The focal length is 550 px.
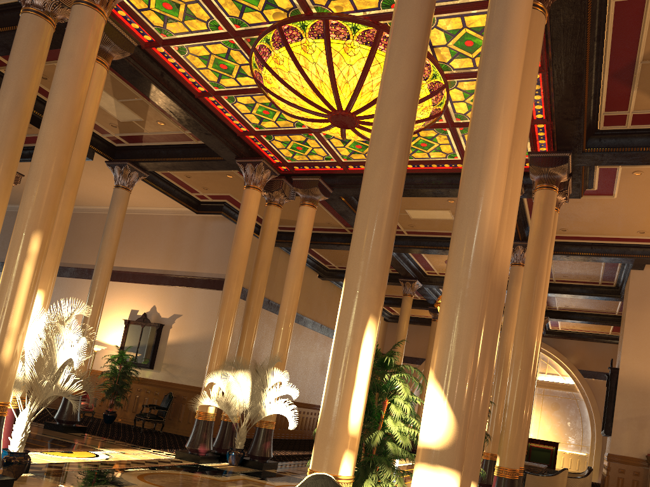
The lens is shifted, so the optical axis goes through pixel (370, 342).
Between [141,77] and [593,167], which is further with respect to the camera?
[593,167]

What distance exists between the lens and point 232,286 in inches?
417

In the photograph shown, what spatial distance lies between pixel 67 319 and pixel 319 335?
46.0 feet

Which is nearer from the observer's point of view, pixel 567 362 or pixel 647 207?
pixel 647 207

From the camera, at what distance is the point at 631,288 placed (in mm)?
13668

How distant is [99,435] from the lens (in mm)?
11733

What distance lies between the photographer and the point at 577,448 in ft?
77.6

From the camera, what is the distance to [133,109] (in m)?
10.2

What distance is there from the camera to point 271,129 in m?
10.1

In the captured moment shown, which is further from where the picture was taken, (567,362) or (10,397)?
(567,362)

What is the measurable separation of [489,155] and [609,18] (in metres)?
3.52

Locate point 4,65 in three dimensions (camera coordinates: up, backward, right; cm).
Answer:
(471, -940, -626)

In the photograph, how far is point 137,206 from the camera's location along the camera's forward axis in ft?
54.2

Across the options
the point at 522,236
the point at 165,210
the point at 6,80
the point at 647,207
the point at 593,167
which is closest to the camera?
the point at 6,80

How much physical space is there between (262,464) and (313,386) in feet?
34.2

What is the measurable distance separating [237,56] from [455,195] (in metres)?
4.87

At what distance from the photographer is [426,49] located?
468 centimetres

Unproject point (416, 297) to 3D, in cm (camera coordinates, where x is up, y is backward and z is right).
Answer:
(179, -2207, 188)

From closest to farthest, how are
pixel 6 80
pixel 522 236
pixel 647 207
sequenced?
pixel 6 80, pixel 647 207, pixel 522 236

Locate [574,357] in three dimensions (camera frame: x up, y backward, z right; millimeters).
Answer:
(-719, -24429, 9143)

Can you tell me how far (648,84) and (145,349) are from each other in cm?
1341

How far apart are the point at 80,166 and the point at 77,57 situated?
1.49 m

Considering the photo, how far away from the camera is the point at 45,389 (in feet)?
20.2
